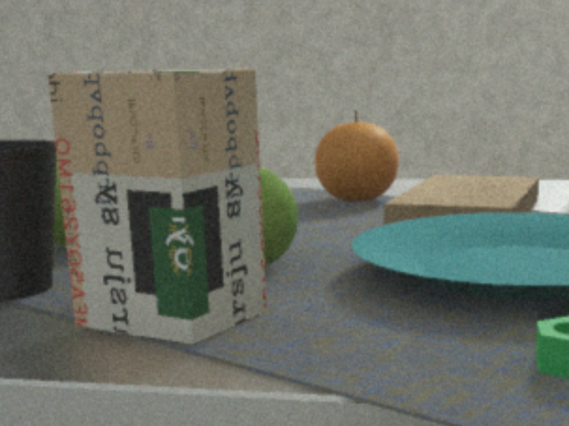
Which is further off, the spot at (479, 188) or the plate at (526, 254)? spot at (479, 188)
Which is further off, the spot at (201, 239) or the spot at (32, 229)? spot at (32, 229)
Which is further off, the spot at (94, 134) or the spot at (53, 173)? spot at (53, 173)
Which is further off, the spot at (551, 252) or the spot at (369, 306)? spot at (551, 252)
